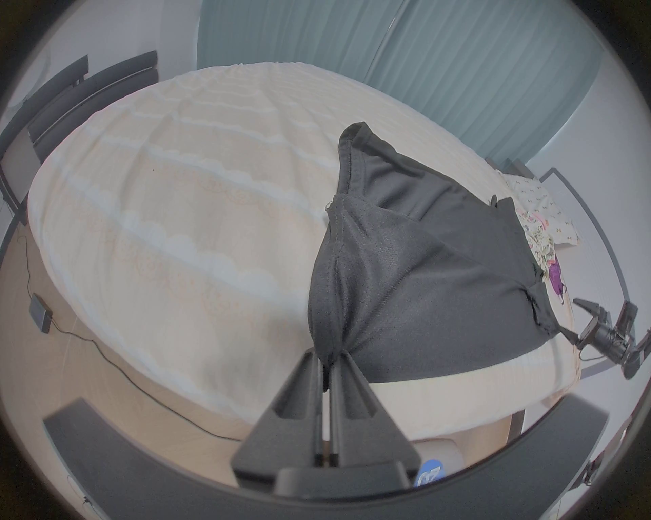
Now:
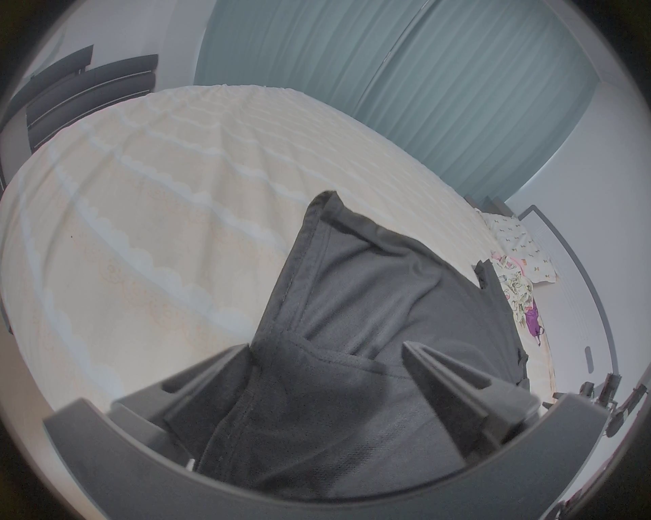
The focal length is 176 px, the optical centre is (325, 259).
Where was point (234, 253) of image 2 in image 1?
[315, 173]
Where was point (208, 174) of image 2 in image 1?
[273, 125]
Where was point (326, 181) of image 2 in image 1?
hidden
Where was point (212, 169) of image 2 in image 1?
[274, 121]
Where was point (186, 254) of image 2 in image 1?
[278, 172]
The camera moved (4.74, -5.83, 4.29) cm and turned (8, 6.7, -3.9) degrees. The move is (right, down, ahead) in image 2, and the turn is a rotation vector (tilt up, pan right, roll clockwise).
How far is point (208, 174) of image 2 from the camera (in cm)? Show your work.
Same point in image 1: (273, 125)
Lens distortion: too large to triangulate
Depth by eye ~ 15.8 cm
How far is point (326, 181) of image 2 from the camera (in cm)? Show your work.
Same point in image 1: hidden, so can't triangulate
Depth by eye ~ 25.2 cm
